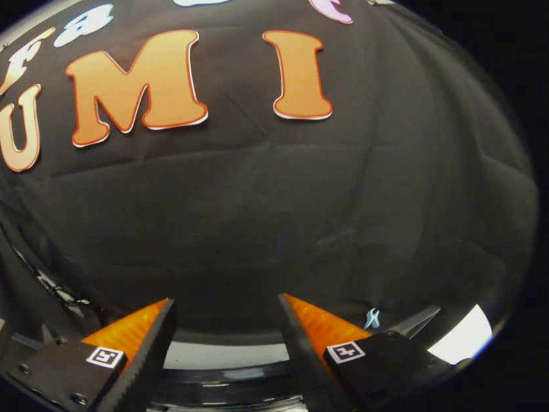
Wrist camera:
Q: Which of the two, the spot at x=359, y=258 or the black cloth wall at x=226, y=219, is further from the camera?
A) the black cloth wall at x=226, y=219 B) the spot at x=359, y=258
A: B
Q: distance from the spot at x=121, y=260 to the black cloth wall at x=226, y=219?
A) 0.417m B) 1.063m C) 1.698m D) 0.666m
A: A
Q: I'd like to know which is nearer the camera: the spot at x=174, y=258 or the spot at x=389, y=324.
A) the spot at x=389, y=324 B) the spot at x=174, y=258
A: B
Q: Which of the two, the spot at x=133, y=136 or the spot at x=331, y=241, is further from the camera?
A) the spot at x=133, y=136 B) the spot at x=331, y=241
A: B
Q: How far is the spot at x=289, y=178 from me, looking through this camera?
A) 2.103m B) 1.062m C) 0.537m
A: C
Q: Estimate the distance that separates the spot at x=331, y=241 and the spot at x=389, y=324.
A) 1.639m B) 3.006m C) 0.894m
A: C
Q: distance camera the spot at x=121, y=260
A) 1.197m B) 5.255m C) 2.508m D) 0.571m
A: D
